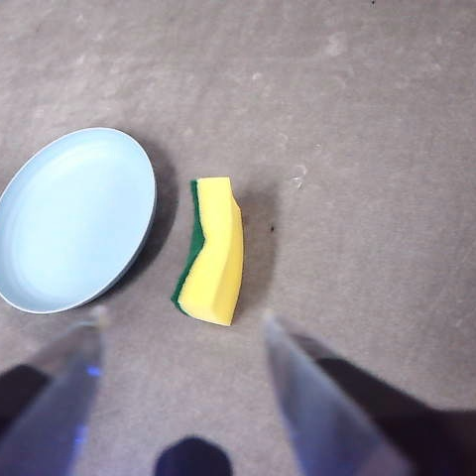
Q1. Does the sponge @ (208, 288) have to move farther from or closer to the camera to get to the plate @ (71, 220)?
A1. Farther

Q2. Pick the plate @ (71, 220) as your reference: is the sponge @ (208, 288) to the left or to the right in the frame?
A2. Right

